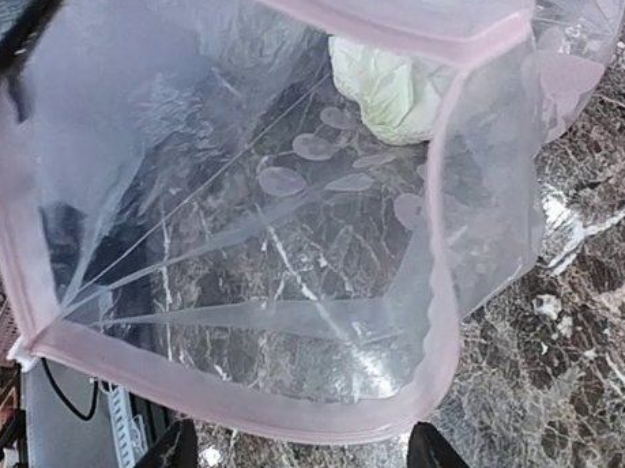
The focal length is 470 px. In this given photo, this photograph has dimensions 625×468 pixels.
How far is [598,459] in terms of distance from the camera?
0.588 ft

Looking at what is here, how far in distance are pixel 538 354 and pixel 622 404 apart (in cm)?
5.3

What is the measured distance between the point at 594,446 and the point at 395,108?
215mm

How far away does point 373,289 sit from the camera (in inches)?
11.77

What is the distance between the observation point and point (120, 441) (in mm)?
462

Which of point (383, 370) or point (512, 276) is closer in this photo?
point (512, 276)

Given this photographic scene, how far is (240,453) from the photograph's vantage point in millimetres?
339

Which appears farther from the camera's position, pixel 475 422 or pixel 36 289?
pixel 475 422

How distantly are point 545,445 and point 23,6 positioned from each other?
0.262m

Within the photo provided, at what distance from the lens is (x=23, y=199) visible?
0.108 metres

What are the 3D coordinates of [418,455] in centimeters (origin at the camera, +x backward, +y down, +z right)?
(-8.7, 4.5, 2.2)

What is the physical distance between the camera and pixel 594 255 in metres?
0.212

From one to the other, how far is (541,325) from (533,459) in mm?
70

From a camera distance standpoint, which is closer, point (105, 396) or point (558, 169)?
point (558, 169)

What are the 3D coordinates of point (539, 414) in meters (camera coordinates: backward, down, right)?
(-0.208, 0.093, 0.116)

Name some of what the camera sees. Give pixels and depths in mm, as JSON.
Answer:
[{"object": "white-green cabbage", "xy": [388, 86], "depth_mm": 261}]

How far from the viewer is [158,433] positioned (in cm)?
42.2

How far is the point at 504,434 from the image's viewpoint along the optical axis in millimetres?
216
